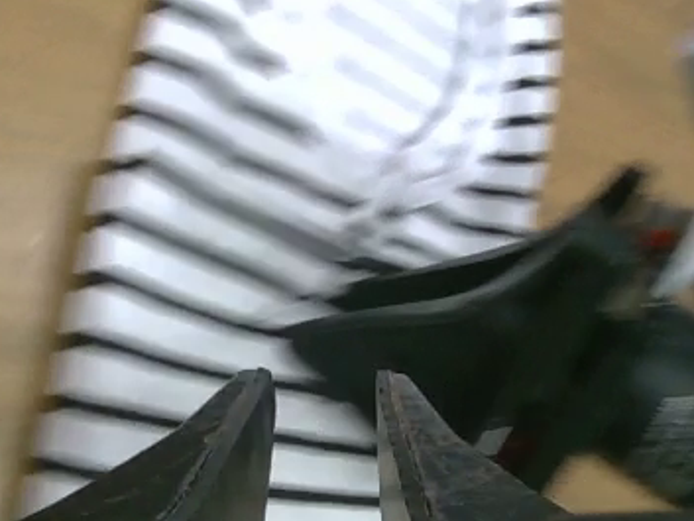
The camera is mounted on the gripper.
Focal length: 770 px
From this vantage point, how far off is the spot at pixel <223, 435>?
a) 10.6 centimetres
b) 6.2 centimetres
a)
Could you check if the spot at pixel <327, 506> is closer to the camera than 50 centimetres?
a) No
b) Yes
b)
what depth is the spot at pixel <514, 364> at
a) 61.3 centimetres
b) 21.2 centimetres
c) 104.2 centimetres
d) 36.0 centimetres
b)
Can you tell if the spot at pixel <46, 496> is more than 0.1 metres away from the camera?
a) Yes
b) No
a)
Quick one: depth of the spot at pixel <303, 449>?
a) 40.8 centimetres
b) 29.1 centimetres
b)
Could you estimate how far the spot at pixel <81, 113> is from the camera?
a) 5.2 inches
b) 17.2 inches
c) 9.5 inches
c)
